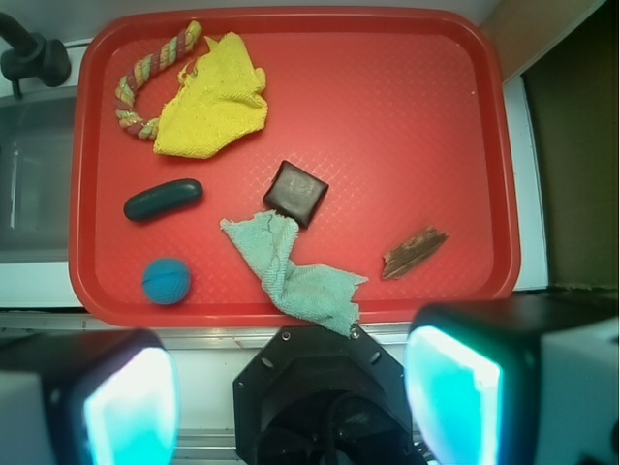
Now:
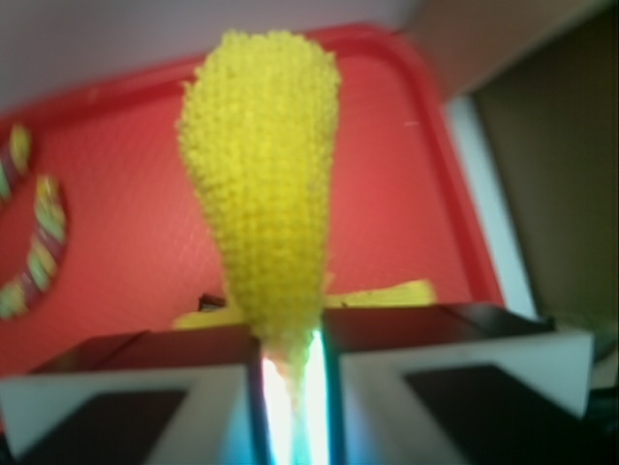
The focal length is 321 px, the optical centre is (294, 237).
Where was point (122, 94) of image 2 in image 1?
[268, 19]
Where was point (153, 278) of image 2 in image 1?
[250, 146]
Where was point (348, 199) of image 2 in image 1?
[407, 133]
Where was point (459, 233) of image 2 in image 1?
[492, 185]
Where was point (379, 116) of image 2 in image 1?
[447, 81]
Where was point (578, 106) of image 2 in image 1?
[603, 93]
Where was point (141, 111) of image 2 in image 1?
[276, 35]
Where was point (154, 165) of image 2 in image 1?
[274, 71]
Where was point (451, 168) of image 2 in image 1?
[496, 130]
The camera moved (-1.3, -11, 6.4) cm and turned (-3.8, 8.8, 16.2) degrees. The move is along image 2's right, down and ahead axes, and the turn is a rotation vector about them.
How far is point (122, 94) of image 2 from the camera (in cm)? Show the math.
Match in image 1: (268, 19)
Lens distortion: too large to triangulate
Depth by eye ≈ 20.5 cm
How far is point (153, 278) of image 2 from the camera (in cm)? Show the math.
Match in image 1: (250, 146)
Lens distortion: small
Without the rotation = (250, 146) rotated by (3.8, -8.8, -16.2) degrees = (169, 143)
Parallax in y = 143 - 278 = -135 px
Pixels from centre = 143 - 237 = -94 px
Depth = (focal length × move down - pixels from centre × move ahead) / parallax = (321 × (-11) - (-94) × 6.4) / (-135) = (-3531 - (-601.6)) / (-135) = -2929.4 / (-135) = 21.7 cm
